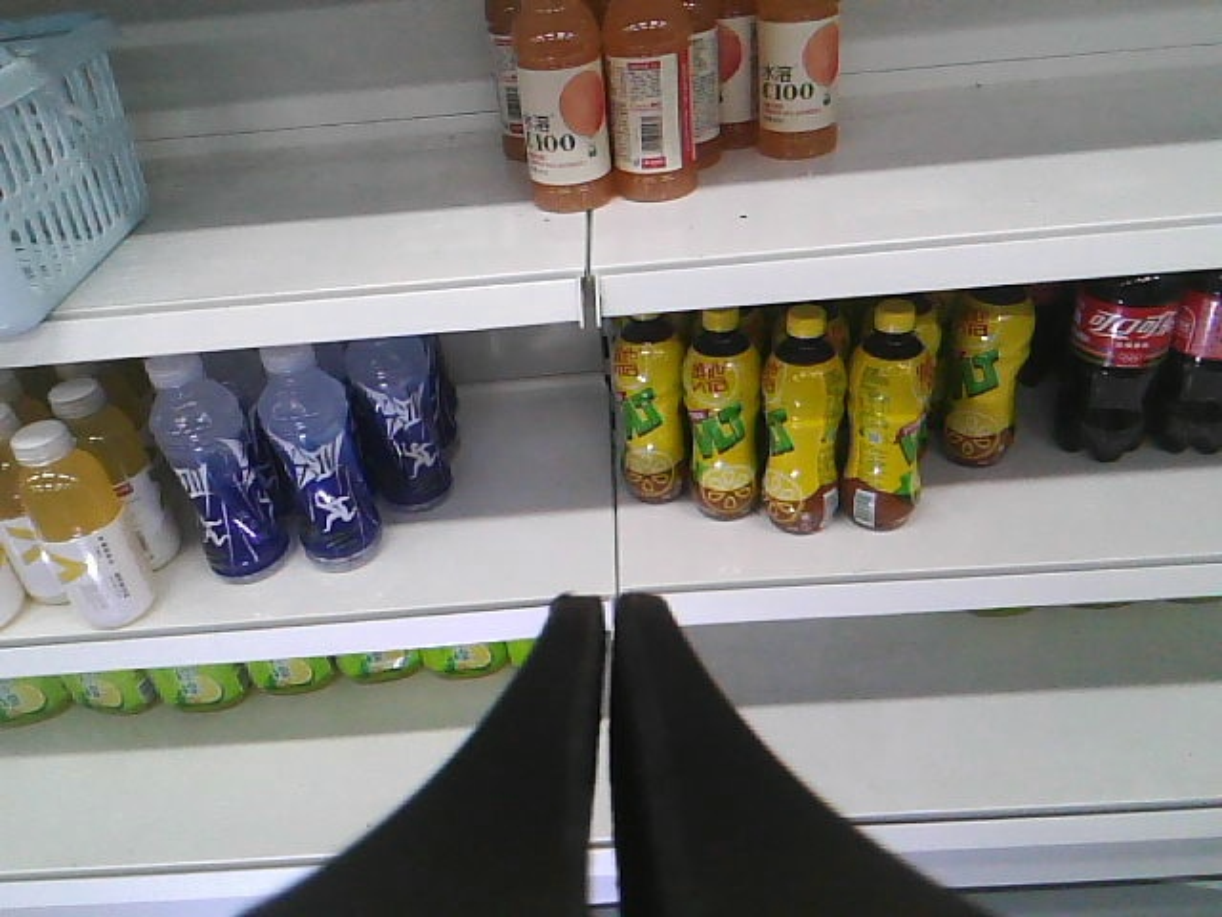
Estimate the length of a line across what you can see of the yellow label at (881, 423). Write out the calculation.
Real size ≈ 5.5 cm
Endpoints: (850, 421), (920, 426)
Apparent size = √((920 - 850)² + (426 - 421)²) = 70 px
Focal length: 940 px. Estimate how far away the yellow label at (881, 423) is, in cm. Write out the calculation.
Distance from the camera = focal length × real size / apparent size = 940 × 5.5 / 70 = 73.9 cm
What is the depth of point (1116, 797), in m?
0.88
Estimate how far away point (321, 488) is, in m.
0.80
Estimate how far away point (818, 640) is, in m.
1.06
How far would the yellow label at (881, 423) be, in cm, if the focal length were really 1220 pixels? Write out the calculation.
Distance from the camera = focal length × real size / apparent size = 1220 × 5.5 / 70 = 95.9 cm
